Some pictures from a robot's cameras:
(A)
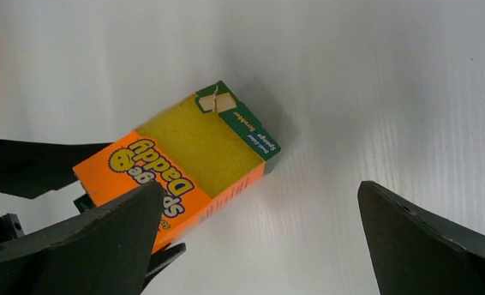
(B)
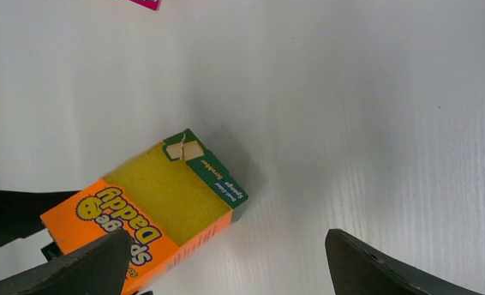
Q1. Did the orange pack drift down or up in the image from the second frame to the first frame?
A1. up

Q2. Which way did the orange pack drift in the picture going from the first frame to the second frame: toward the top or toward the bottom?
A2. toward the bottom

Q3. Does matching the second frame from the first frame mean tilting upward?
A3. yes

